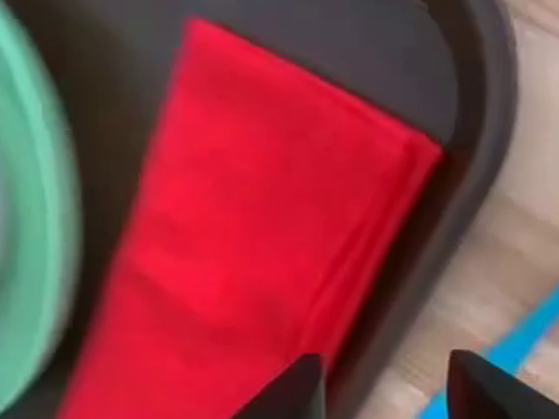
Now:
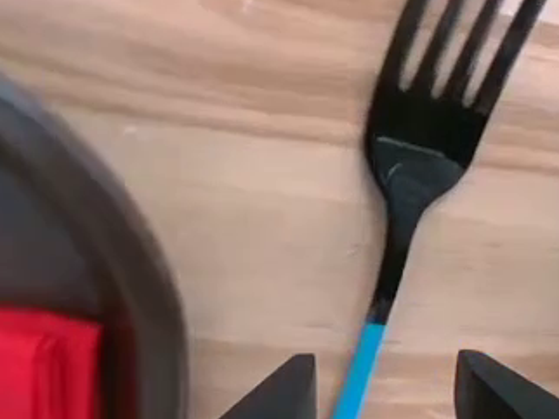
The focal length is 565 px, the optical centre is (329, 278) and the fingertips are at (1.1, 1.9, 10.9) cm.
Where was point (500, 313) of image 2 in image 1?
out of view
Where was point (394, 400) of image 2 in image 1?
out of view
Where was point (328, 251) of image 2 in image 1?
out of view
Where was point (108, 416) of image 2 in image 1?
[416, 217]
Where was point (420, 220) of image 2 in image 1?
out of view
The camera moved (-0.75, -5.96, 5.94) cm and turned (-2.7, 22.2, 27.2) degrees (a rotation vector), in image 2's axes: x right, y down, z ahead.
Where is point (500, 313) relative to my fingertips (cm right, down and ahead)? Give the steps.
In image 1: out of view, so can't triangulate
Depth ≈ 14.1 cm
Right of the camera = (x - centre x) · depth / focal length = (500 - 329) · 14.1 / 565 = 4.3 cm
Down from the camera = (y - centre y) · depth / focal length = (313 - 278) · 14.1 / 565 = 0.9 cm
Offset = (right, down, depth) - fingertips = (4.3, 0.9, 14.1) - (1.1, 1.9, 10.9) = (3.2, -1.0, 3.2) cm
Would the fingertips close on that exact spot? no
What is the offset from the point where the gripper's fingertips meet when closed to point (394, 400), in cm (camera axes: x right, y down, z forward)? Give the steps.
In image 1: out of view, so can't triangulate
Depth ≈ 14.8 cm
Right of the camera = (x - centre x) · depth / focal length = (394 - 329) · 14.8 / 565 = 1.7 cm
Down from the camera = (y - centre y) · depth / focal length = (400 - 278) · 14.8 / 565 = 3.2 cm
Offset = (right, down, depth) - fingertips = (1.7, 3.2, 14.8) - (1.1, 1.9, 10.9) = (0.6, 1.3, 3.9) cm
Would the fingertips close on that exact spot? no
